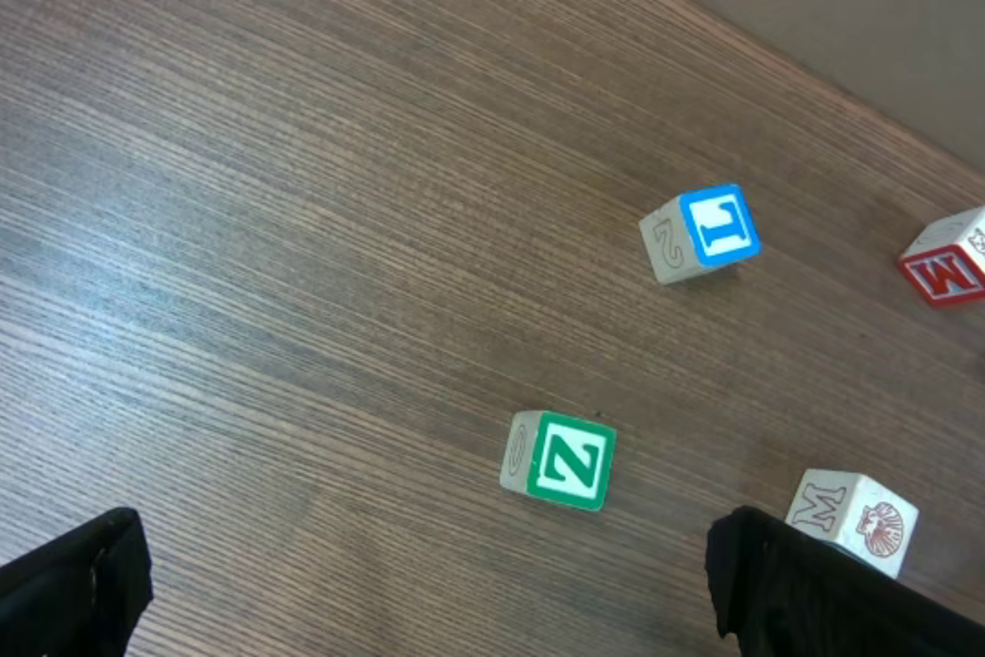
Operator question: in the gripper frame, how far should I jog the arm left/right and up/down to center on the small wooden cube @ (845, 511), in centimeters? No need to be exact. 16 to the right, 9 down
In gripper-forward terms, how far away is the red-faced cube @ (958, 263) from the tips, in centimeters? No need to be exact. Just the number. 18
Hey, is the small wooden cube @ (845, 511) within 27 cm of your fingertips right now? yep
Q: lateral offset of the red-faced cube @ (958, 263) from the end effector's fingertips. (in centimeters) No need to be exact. 24 to the right
